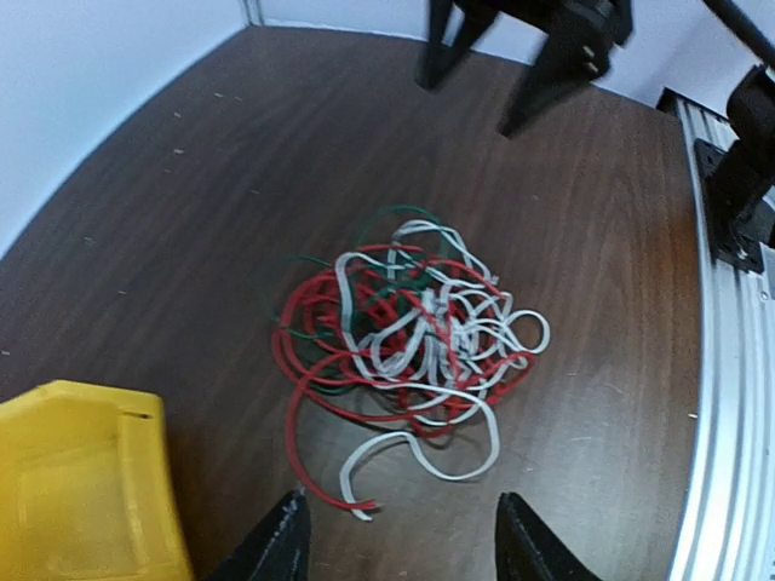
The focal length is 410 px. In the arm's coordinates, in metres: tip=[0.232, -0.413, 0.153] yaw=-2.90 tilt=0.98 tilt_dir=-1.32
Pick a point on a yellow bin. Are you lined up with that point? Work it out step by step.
Yellow bin: at (87, 502)
Where the gripper would land, going straight down: (405, 523)
Error right in the image ≈ -0.222 m
Error up in the image ≈ -0.016 m (measured parallel to the ground, though from here the point appears above the landing spot)
Image right, in the arm's axes = (cos(yaw), sin(yaw)) = (cos(-2.90), sin(-2.90)) = (-0.971, -0.239)
Image up, in the arm's axes = (-sin(yaw), cos(yaw)) = (0.239, -0.971)
Move = error right * image right + error up * image up = -0.222 * (-0.971, -0.239) + (-0.016) * (0.239, -0.971) = (0.212, 0.069) m
Goal = tip + move = (0.232, -0.413) + (0.212, 0.069) = (0.444, -0.344) m
Length of the move = sqrt(0.212^2 + 0.069^2) = 0.223 m
Lined up (within 0.02 m)? 0.223 >= 0.02, so no
